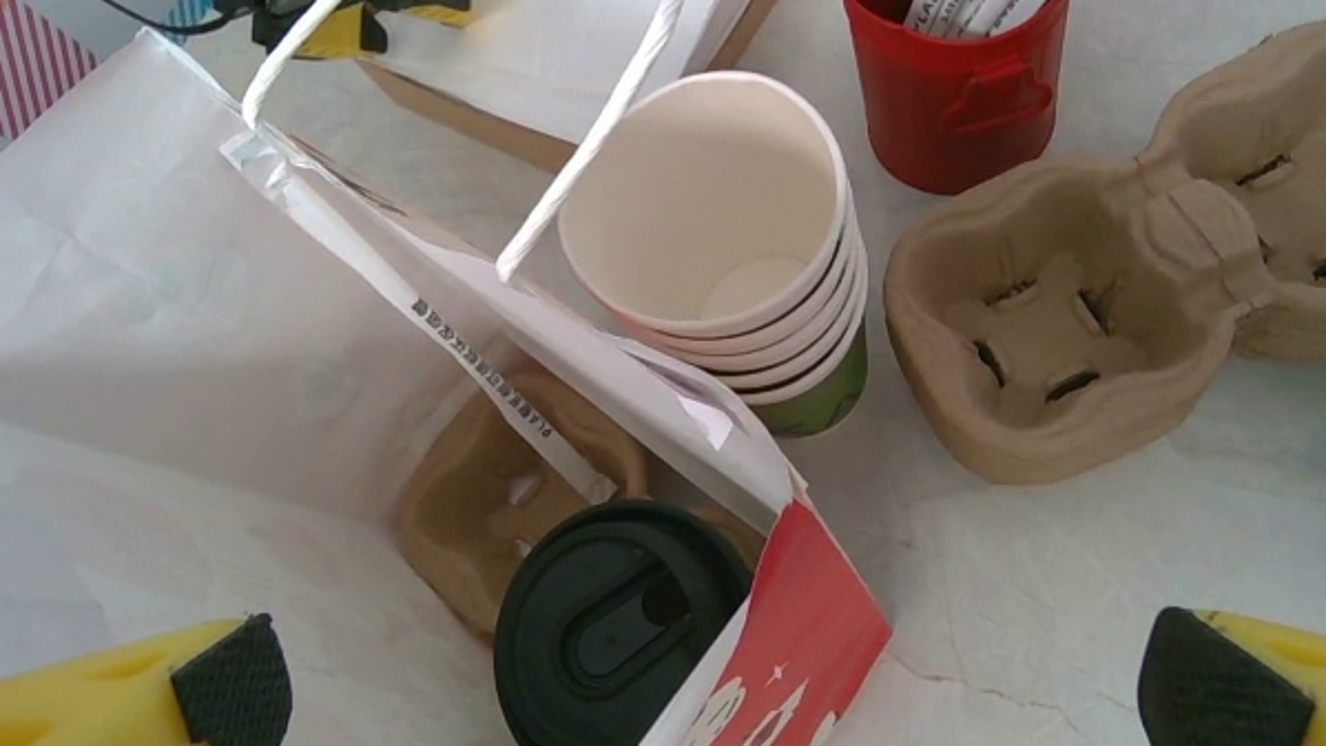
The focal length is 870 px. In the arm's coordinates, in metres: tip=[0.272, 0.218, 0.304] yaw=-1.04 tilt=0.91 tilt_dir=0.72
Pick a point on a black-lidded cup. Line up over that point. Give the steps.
Black-lidded cup: pixel (616, 640)
Spot straight below the gripper: (888, 711)
Error right in the picture ≈ -0.070 m
Error up in the picture ≈ 0.018 m
Picture right, in the arm's axes = (cos(yaw), sin(yaw)) = (cos(-1.04), sin(-1.04)) = (0.506, -0.862)
Picture up, in the arm's axes = (-sin(yaw), cos(yaw)) = (0.862, 0.506)
Move = error right × picture right + error up × picture up = -0.070 × (0.506, -0.862) + 0.018 × (0.862, 0.506) = (-0.020, 0.069) m
Target = tip + move = (0.272, 0.218) + (-0.020, 0.069) = (0.252, 0.287) m
Length of the move = √((-0.020)² + 0.069²) = 0.072 m
Lined up before moving (within 0.02 m)? 0.072 ≥ 0.02, so no
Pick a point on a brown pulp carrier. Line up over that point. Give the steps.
Brown pulp carrier: pixel (470, 503)
Spot straight below the gripper: (888, 711)
Error right in the picture ≈ -0.183 m
Error up in the picture ≈ 0.093 m
Picture right, in the arm's axes = (cos(yaw), sin(yaw)) = (cos(-1.04), sin(-1.04)) = (0.506, -0.862)
Picture up, in the arm's axes = (-sin(yaw), cos(yaw)) = (0.862, 0.506)
Move = error right × picture right + error up × picture up = -0.183 × (0.506, -0.862) + 0.093 × (0.862, 0.506) = (-0.012, 0.205) m
Target = tip + move = (0.272, 0.218) + (-0.012, 0.205) = (0.260, 0.423) m
Length of the move = √((-0.012)² + 0.205²) = 0.205 m
Lined up before moving (within 0.02 m)? 0.205 ≥ 0.02, so no
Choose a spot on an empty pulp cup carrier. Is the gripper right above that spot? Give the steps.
Empty pulp cup carrier: pixel (1130, 286)
Spot straight below the gripper: (888, 711)
Error right in the picture ≈ 0.107 m
Error up in the picture ≈ 0.140 m
Picture right, in the arm's axes = (cos(yaw), sin(yaw)) = (cos(-1.04), sin(-1.04)) = (0.506, -0.862)
Picture up, in the arm's axes = (-sin(yaw), cos(yaw)) = (0.862, 0.506)
Move = error right × picture right + error up × picture up = 0.107 × (0.506, -0.862) + 0.140 × (0.862, 0.506) = (0.175, -0.021) m
Target = tip + move = (0.272, 0.218) + (0.175, -0.021) = (0.447, 0.197) m
Length of the move = √(0.175² + (-0.021)²) = 0.176 m
Lined up (within 0.02 m)? 0.176 ≥ 0.02, so no
